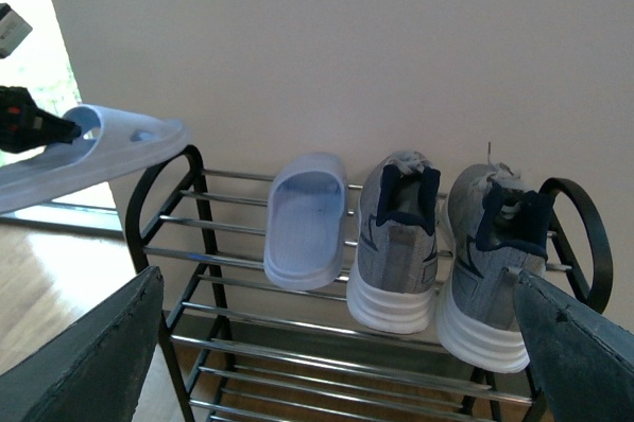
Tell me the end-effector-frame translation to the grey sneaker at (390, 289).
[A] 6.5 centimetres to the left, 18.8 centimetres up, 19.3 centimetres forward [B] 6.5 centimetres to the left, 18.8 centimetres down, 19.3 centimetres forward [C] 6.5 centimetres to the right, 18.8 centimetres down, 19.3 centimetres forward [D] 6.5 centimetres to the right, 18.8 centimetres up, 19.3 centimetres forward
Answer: [C] 6.5 centimetres to the right, 18.8 centimetres down, 19.3 centimetres forward
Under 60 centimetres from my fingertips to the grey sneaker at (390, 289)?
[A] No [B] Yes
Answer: [B] Yes
